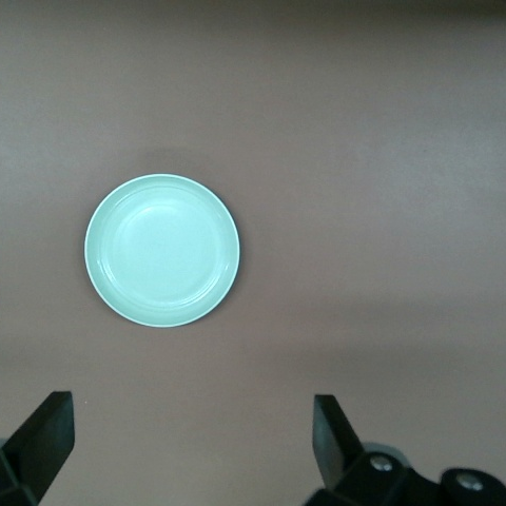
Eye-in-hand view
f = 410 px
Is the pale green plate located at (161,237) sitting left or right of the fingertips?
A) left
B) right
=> A
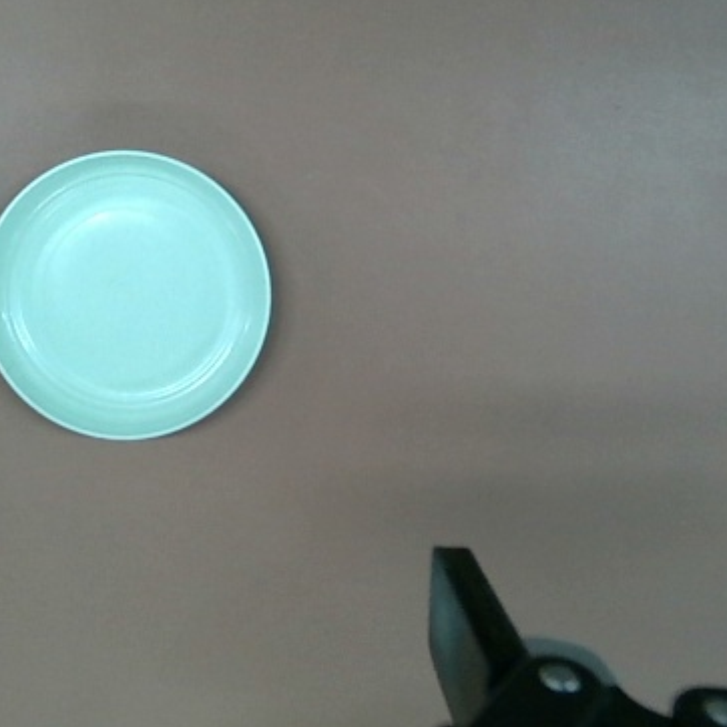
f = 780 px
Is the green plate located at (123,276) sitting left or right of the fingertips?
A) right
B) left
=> B
